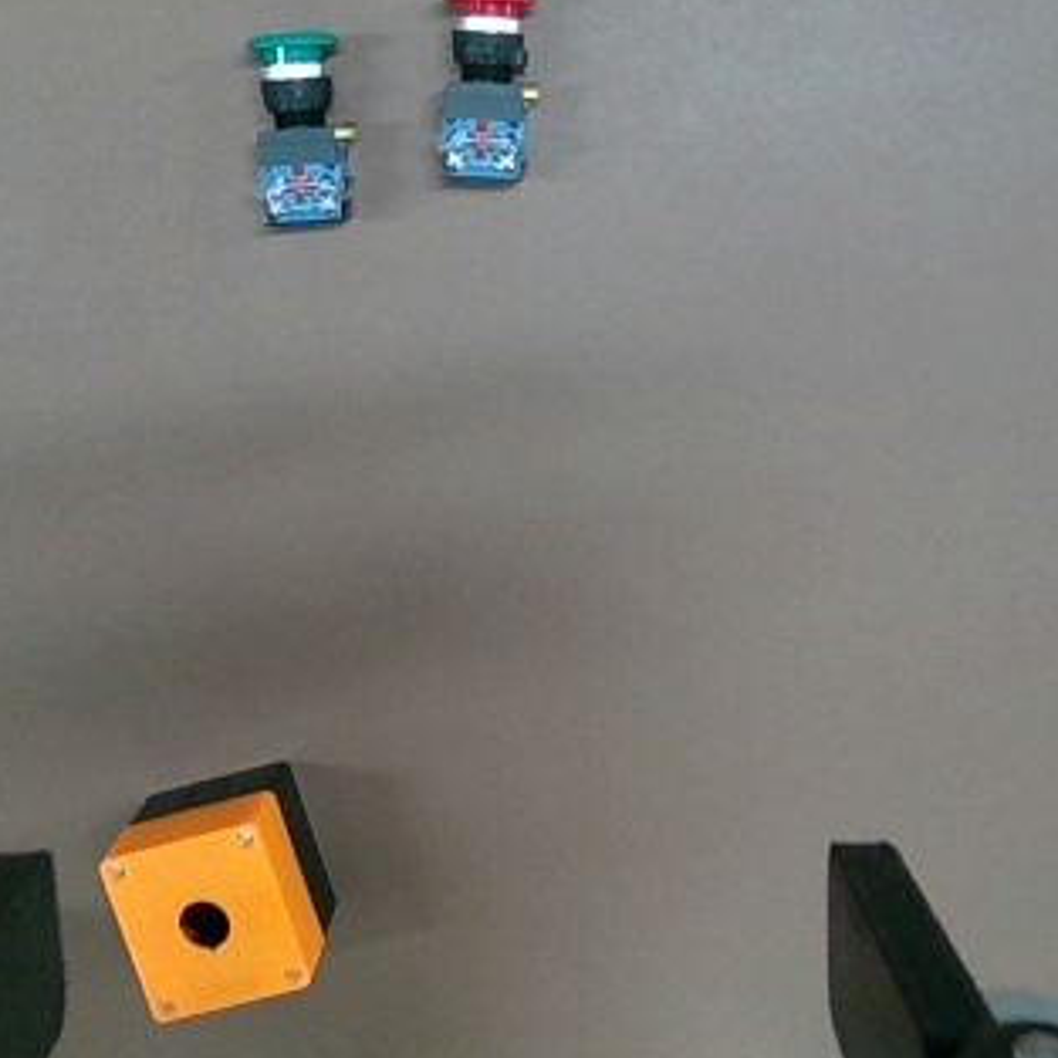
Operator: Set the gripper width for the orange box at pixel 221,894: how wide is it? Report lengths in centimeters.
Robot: 8.8 cm
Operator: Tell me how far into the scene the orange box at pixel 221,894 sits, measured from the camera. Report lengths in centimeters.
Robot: 55.0 cm
